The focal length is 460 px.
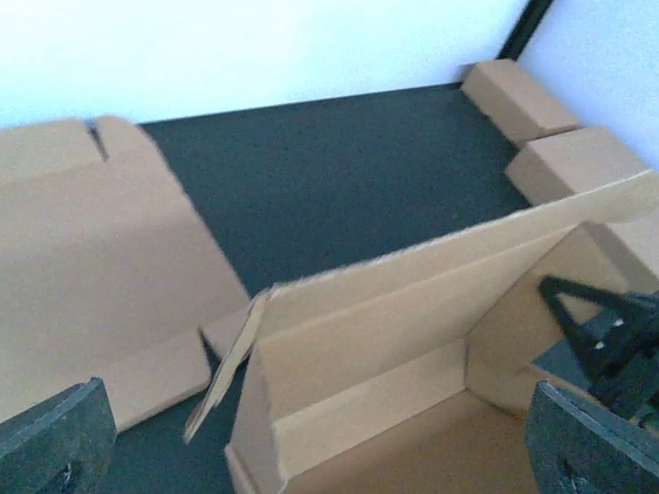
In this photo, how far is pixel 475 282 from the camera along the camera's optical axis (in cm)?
31.6

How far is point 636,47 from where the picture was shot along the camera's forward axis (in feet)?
2.31

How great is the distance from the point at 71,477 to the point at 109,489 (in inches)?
13.20

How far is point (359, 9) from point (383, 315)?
1.715ft

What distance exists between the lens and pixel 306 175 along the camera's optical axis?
2.026ft

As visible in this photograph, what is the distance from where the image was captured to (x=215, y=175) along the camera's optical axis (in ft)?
1.90

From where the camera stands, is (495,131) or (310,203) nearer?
(310,203)

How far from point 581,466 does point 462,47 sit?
0.85 metres

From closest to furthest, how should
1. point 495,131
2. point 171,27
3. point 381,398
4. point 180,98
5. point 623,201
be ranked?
point 623,201 < point 381,398 < point 171,27 < point 180,98 < point 495,131

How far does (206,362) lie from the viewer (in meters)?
0.43

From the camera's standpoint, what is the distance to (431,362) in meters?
0.45

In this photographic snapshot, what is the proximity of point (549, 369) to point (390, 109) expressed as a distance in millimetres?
458

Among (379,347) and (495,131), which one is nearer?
(379,347)

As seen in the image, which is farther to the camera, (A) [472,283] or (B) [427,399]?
(B) [427,399]

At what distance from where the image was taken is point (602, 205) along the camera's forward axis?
0.30 metres

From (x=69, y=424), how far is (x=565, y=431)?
3.44 inches

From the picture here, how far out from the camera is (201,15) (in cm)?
54.4

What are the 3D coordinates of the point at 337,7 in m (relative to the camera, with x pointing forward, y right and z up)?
(0.624, 0.011, 0.325)

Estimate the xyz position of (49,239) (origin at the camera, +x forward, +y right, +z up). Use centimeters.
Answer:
(46.5, -29.0, 0.8)

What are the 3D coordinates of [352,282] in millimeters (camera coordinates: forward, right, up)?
(209, 11, -16)

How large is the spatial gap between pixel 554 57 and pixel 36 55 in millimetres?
794

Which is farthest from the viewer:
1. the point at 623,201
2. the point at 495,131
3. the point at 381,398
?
the point at 495,131

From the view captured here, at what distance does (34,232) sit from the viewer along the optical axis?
0.47 m
